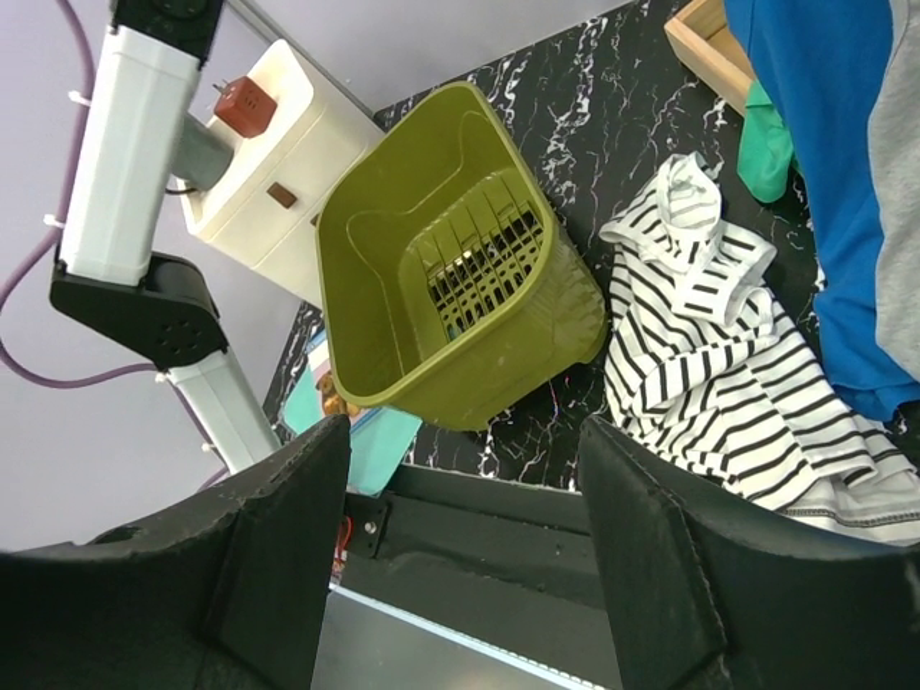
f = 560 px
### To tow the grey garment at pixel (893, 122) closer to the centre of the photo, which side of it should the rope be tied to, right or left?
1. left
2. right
1

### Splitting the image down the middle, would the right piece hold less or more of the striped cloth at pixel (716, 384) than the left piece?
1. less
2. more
2

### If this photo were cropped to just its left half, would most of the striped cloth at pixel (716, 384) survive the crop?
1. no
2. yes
1

